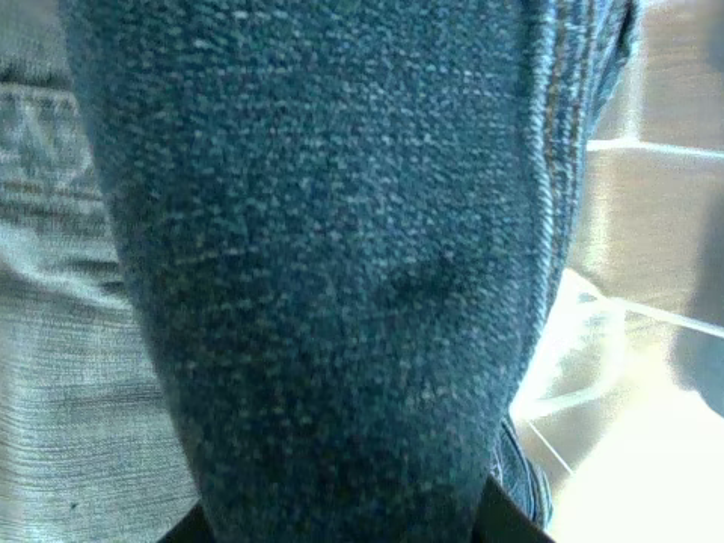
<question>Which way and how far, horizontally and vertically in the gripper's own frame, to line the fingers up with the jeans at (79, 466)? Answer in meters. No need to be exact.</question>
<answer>0.13 m to the left and 0.11 m down.</answer>
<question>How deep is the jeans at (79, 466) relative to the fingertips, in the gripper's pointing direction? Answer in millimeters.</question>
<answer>About 90 mm.</answer>
